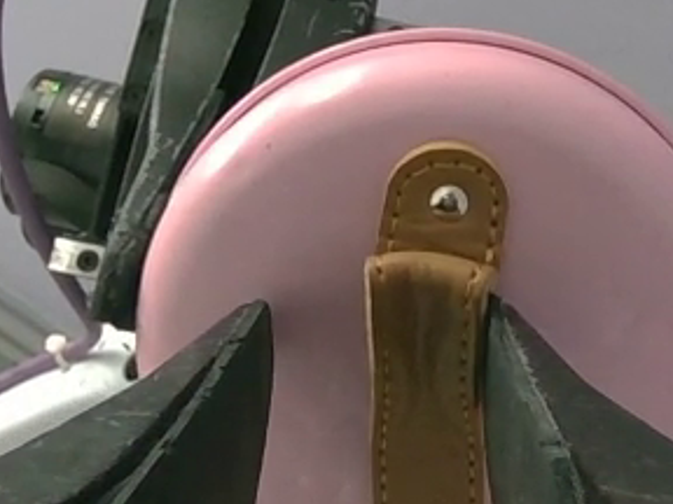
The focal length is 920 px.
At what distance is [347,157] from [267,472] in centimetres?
6.0

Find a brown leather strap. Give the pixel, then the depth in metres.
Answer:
(428, 355), 0.143 metres

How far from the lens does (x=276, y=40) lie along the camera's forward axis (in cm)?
22.5

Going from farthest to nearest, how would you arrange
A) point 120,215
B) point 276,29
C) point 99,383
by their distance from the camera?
point 99,383 > point 276,29 > point 120,215

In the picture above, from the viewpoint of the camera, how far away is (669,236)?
14.5 cm

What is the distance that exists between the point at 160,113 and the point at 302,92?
6.8 cm

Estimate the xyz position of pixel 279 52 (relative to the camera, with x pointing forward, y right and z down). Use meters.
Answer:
(0.224, -0.014, -0.049)

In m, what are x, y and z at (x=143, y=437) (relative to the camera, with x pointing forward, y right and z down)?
(0.093, -0.019, 0.018)

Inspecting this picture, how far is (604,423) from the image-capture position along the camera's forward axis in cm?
9.3

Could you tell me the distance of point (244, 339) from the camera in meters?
0.129

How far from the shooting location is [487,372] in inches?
5.40

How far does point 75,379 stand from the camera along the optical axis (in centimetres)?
42.6

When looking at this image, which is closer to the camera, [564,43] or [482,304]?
[482,304]

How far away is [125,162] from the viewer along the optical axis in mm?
254

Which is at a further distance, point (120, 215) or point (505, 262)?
point (120, 215)

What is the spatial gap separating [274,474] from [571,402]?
7.9cm

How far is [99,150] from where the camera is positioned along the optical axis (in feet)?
1.033

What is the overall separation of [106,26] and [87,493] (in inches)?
24.50
